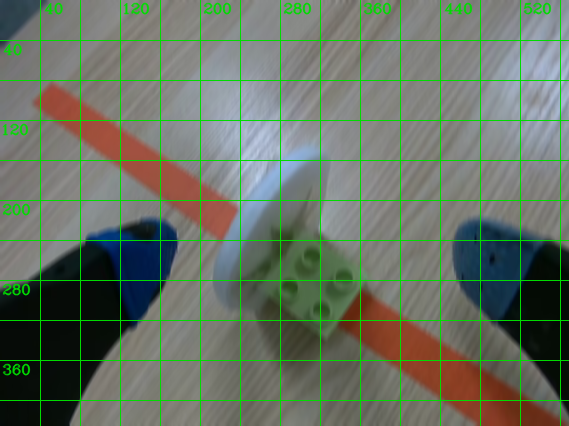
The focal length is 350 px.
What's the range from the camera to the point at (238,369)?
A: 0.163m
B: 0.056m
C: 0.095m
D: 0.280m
A

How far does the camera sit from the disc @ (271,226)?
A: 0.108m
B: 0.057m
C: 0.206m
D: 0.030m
A

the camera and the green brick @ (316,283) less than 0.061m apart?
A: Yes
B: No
B

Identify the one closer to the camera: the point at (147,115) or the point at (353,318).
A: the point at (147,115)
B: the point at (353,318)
B

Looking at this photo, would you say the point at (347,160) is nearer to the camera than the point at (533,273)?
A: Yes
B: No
B

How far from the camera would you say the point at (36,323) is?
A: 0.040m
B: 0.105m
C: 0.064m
C

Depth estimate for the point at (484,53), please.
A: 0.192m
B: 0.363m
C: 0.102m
A

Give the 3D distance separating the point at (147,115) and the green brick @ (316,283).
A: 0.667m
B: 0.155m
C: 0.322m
B

